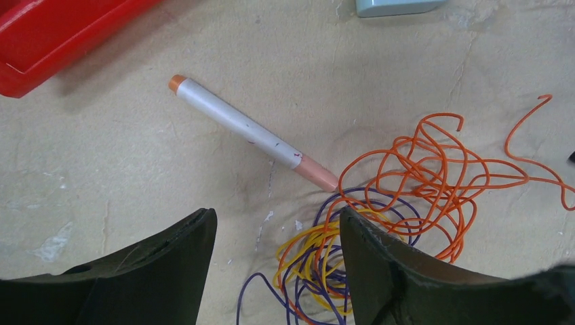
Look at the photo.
> Suppose the gripper picks items starting from the bottom of the frame and working up. Which of the pink cap at [310, 169] or the marker at [190, 91] does it pick first?
the pink cap
> For 'the gripper does not have the marker at [190, 91] on its ___ side' to be inaccurate in the camera view, which word goes in the blank, left or right?
left
> Zoomed in at the bottom of this image and scrolling up, which of the marker at [190, 91] or the pink cap at [310, 169] comes into view first?
the pink cap
> Does nudging the marker at [190, 91] on its left side, as the camera sees it, move it farther or closer, relative to the pink cap at [310, 169]?
closer
